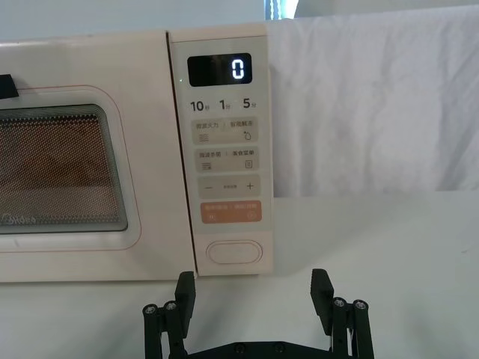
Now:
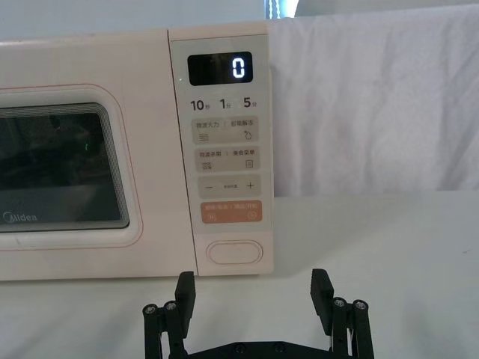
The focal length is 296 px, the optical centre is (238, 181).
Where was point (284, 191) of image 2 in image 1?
[283, 192]
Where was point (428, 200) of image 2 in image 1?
[427, 200]
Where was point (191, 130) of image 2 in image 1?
[191, 131]
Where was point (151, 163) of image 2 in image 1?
[151, 163]
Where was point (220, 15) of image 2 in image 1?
[220, 16]
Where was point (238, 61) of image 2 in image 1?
[237, 62]
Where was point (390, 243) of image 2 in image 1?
[389, 243]
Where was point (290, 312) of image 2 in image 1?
[290, 311]
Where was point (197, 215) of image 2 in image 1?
[197, 215]
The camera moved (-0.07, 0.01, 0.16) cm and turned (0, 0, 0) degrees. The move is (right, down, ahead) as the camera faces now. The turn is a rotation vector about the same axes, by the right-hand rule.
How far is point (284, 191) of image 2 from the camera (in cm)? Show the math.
In image 1: (283, 192)
Lens distortion: small
Corrected for the turn = (283, 192) rotated by (0, 0, 0) degrees = (283, 192)
Parallax in x = 283 - 284 = -1 px, too small to triangulate
Depth: about 62.2 cm
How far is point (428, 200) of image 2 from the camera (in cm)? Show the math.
In image 1: (427, 200)
Lens distortion: small
Corrected for the turn = (427, 200) rotated by (0, 0, 0) degrees = (427, 200)
Parallax in x = 427 - 428 = -1 px, too small to triangulate
Depth: about 48.3 cm
